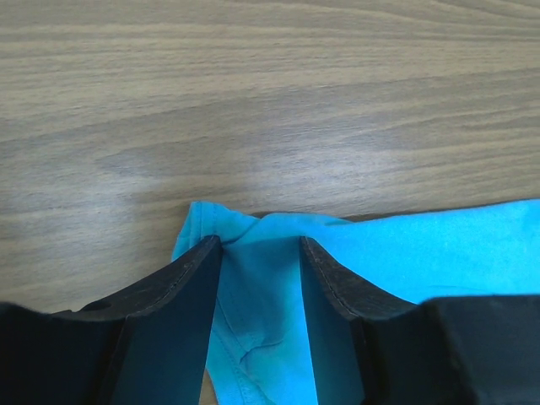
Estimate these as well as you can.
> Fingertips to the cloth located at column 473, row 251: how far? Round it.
Approximately 12cm
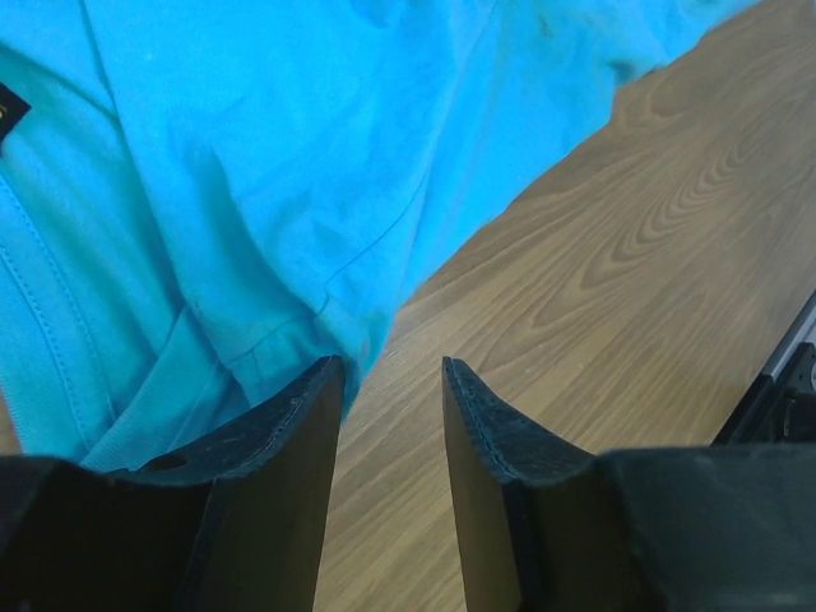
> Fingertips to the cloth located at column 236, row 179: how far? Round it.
Approximately 7cm
